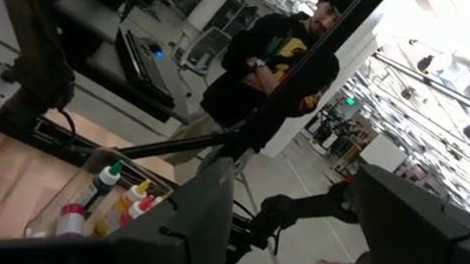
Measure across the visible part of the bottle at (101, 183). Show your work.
Actual size ≈ 8.5 cm
Edge pixels: (84, 206), (119, 161)
Apparent size = √((119 - 84)² + (206 - 161)²) = 57 px
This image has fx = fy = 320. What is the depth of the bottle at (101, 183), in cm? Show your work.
Distance from the camera = focal length × actual size / apparent size = 320 × 8.5 / 57 = 47.7 cm
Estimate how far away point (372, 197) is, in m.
0.090
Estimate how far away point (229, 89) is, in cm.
154.1
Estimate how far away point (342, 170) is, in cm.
531.5
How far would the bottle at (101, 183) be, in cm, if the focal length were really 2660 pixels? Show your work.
Distance from the camera = focal length × actual size / apparent size = 2660 × 8.5 / 57 = 396.7 cm
